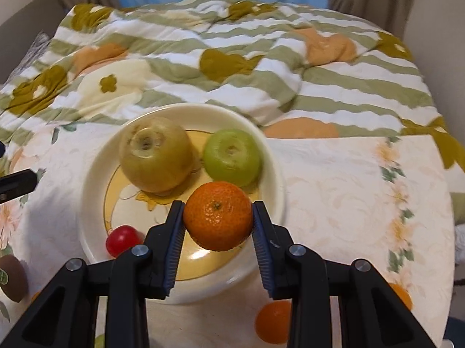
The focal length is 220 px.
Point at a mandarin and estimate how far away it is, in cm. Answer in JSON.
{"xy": [218, 215], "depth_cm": 9.7}
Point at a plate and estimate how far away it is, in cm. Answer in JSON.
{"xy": [274, 172], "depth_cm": 18.6}
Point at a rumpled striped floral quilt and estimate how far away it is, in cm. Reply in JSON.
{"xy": [216, 56], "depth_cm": 58.4}
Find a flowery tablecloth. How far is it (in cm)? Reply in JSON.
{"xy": [343, 194], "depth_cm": 19.7}
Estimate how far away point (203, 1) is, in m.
0.888
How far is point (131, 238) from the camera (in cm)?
17.3
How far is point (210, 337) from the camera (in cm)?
14.1
